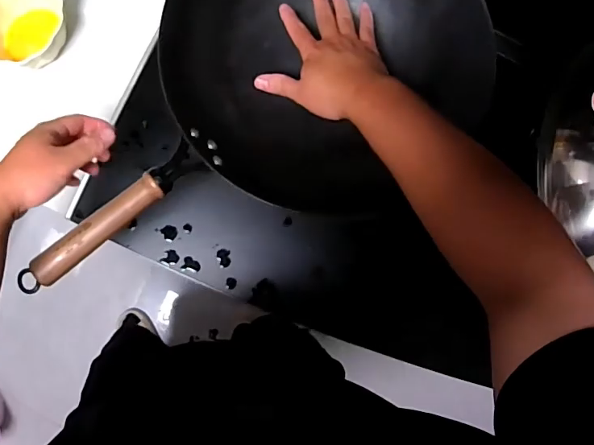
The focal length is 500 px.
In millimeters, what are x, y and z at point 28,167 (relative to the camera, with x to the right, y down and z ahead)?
(-214, -39, 355)

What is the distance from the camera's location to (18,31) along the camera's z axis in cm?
59.3

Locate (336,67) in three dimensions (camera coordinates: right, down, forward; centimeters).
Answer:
(4.0, -14.5, 45.6)

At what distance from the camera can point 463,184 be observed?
37.0 centimetres

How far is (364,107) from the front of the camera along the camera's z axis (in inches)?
16.91

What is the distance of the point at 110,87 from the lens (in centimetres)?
62.1

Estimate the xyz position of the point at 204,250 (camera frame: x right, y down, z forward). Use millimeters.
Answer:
(-115, 36, 623)

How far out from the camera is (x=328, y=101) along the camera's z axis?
1.477ft

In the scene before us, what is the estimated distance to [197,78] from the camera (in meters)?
0.495

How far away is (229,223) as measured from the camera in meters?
0.635

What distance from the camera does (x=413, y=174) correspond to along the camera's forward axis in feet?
1.297

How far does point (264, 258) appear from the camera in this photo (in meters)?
0.636
